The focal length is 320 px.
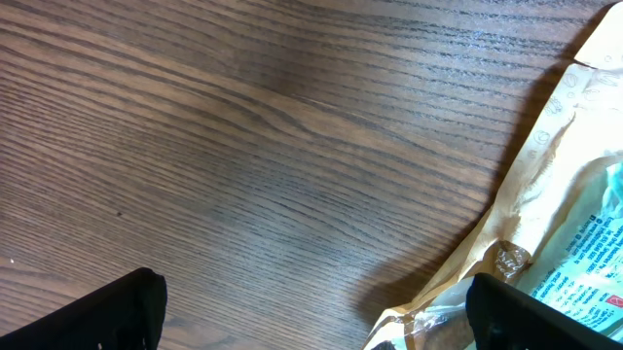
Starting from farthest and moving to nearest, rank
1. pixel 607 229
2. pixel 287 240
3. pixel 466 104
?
pixel 287 240 → pixel 466 104 → pixel 607 229

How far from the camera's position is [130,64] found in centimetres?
15.5

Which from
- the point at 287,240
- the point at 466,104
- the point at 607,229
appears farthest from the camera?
the point at 287,240

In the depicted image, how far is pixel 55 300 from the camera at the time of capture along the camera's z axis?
0.22 meters

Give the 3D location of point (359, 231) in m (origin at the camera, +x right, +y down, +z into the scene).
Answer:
(0.025, 0.030, 0.171)

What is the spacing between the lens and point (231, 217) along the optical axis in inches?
7.00

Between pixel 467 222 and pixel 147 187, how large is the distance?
17.4 cm

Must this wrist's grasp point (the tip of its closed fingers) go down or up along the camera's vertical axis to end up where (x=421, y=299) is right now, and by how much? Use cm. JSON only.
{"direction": "down", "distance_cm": 3.6}

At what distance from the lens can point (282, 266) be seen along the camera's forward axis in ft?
0.61

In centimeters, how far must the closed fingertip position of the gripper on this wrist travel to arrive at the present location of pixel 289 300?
10.8

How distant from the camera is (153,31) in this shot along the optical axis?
0.486ft

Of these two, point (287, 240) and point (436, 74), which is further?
point (287, 240)

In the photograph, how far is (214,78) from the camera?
0.499 feet

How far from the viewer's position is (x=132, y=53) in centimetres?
15.3

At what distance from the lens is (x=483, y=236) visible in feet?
0.52

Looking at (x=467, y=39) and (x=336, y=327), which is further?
(x=336, y=327)

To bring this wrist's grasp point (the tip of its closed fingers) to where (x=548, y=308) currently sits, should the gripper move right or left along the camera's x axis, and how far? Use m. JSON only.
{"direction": "right", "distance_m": 0.054}

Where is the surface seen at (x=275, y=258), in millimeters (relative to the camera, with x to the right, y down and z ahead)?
(-21, 48, 183)

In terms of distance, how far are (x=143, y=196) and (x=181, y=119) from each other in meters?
0.05

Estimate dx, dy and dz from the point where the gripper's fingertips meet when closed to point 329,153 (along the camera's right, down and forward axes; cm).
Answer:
(0.9, -4.5, 6.2)

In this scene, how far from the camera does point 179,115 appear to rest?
161 millimetres

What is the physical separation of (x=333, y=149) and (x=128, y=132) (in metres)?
0.11

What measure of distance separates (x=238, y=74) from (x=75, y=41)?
0.277 feet

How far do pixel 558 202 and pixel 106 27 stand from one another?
228 millimetres

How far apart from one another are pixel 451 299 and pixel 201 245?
14.4cm

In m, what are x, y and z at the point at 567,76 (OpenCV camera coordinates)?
(0.107, -0.042, 0.132)

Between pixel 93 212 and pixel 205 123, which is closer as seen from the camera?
pixel 205 123
